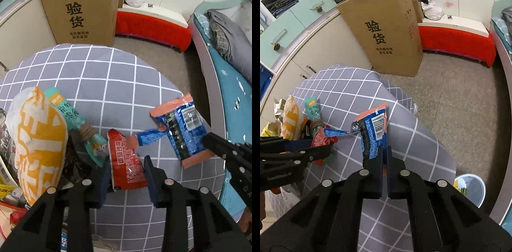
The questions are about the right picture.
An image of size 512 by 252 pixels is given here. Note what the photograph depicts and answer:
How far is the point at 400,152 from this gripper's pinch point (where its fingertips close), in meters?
0.02

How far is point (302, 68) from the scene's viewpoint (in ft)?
1.78

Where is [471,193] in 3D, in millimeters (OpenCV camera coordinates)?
(510, 414, 492)

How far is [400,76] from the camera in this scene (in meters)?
1.08

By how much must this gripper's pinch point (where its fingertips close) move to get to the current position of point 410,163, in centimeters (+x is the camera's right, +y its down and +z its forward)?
(3.0, 1.5, 0.4)

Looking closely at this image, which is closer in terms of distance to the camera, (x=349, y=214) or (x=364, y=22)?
(x=349, y=214)

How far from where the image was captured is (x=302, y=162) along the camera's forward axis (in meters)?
0.09

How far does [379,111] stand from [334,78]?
6.88 inches

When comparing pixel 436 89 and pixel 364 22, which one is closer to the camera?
pixel 364 22

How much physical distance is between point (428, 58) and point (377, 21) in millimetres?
695

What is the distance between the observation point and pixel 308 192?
16.7 cm

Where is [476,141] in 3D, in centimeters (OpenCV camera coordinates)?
(66.2, 11.8, 68.0)

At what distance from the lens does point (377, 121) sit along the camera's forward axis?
0.15m

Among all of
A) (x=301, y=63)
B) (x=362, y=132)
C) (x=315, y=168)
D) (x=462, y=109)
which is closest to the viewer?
(x=362, y=132)

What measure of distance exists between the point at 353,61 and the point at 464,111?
3.290 feet

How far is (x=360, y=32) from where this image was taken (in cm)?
70.4

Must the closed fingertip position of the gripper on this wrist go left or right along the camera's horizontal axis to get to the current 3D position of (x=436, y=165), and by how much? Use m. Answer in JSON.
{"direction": "right", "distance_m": 0.061}

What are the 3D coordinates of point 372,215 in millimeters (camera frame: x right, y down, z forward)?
(-17, 119, 124)

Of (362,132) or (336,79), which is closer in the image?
(362,132)

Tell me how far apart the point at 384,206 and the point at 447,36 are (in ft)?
3.99

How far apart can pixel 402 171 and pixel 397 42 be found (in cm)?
91.3

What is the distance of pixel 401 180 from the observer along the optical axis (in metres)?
0.07

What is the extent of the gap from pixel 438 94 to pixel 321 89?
888 mm

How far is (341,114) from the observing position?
0.647ft

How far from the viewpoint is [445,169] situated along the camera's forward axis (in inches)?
5.01

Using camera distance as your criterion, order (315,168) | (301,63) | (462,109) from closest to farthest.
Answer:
1. (315,168)
2. (301,63)
3. (462,109)

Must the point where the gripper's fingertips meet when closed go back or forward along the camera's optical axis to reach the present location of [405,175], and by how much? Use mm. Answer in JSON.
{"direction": "back", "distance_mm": 57}
